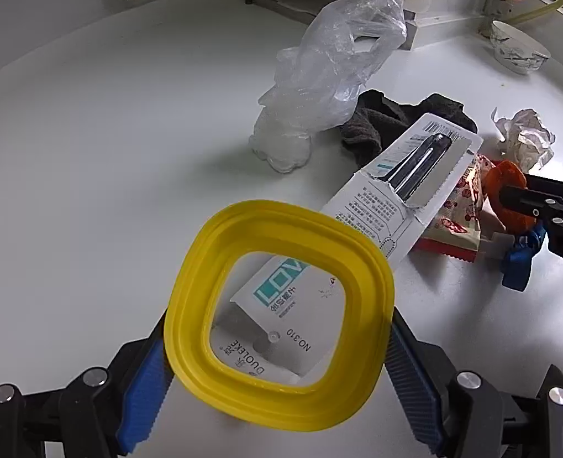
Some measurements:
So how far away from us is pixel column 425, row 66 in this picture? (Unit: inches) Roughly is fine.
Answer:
Depth: 15 in.
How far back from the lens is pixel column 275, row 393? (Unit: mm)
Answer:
It's roughly 101 mm from the lens.
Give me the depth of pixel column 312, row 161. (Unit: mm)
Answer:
I'd estimate 251 mm.
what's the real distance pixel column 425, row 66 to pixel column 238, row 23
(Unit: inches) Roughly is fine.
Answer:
Straight line: 10 in.
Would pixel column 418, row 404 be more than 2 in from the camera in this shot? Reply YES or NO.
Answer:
YES
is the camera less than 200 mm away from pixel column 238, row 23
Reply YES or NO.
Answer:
NO
